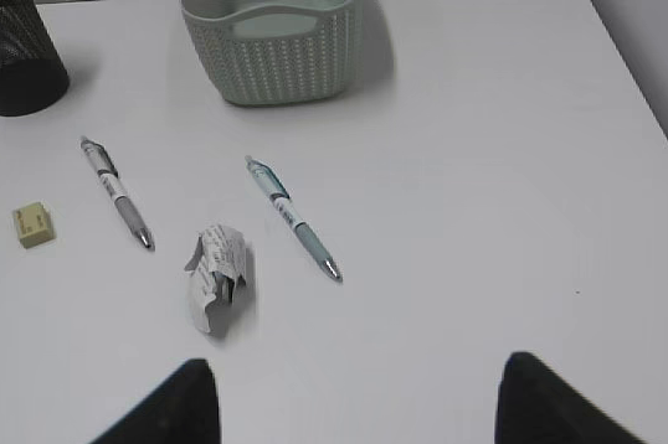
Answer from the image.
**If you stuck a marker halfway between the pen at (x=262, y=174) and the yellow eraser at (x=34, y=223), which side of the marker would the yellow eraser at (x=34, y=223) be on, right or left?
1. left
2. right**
1

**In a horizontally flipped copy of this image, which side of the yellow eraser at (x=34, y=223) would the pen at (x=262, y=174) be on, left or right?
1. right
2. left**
2

